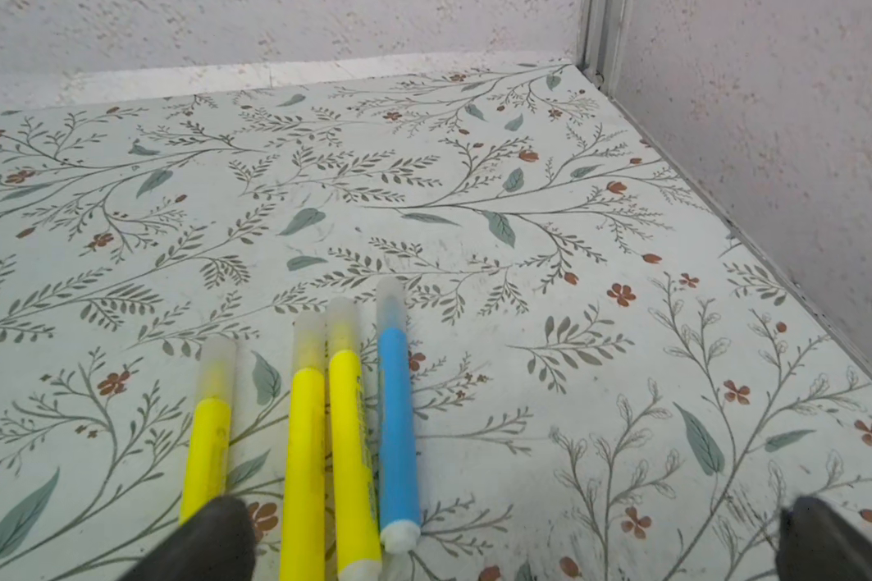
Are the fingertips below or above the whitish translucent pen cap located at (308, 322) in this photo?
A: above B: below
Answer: B
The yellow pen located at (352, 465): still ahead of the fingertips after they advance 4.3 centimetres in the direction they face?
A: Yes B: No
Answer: A
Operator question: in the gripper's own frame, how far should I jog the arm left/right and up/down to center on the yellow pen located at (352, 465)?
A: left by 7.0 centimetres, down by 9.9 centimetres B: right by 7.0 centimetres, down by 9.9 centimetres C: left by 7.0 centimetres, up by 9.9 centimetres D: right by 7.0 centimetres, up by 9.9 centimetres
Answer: A
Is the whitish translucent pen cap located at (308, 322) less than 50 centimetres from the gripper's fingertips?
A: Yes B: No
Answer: A
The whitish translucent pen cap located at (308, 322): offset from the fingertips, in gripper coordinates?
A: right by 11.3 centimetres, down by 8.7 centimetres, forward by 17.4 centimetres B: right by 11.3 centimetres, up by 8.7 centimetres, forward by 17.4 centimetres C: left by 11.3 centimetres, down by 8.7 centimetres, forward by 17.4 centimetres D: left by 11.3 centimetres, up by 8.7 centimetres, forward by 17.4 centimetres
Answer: C
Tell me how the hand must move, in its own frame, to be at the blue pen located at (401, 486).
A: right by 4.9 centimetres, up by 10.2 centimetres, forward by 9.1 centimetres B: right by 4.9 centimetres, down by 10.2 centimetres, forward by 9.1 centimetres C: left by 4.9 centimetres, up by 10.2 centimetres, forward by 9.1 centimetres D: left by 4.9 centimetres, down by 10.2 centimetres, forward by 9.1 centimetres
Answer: D
